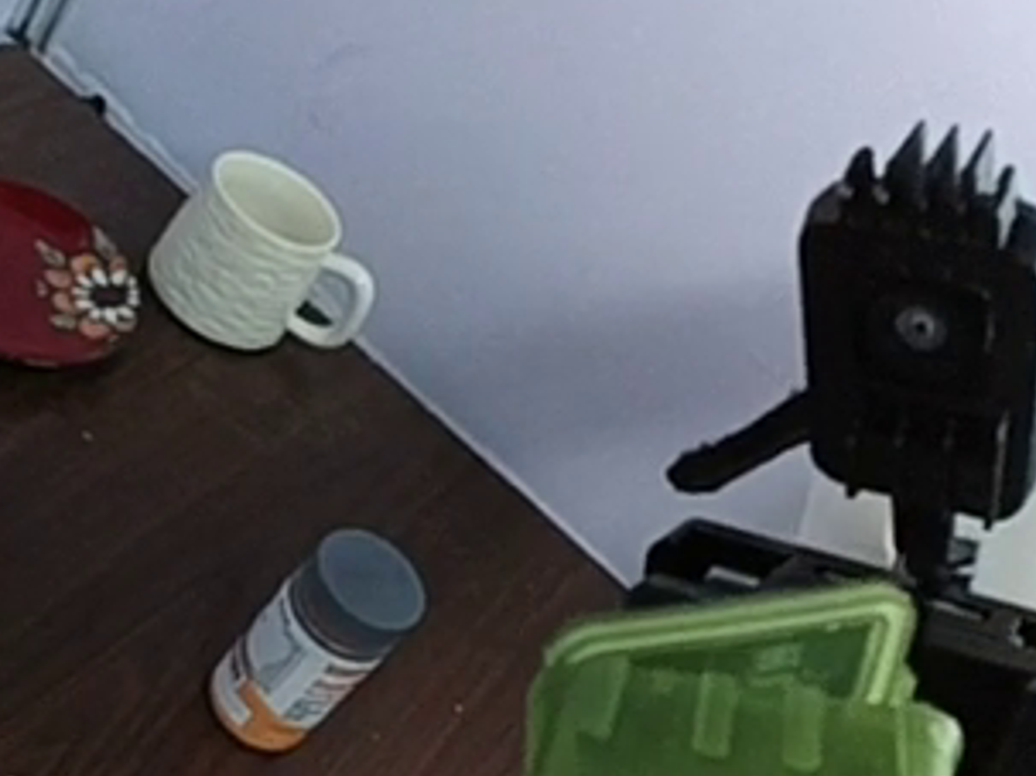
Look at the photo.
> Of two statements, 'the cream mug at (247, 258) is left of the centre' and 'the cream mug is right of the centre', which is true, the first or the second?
The first
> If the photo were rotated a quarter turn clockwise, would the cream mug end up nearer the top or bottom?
Top
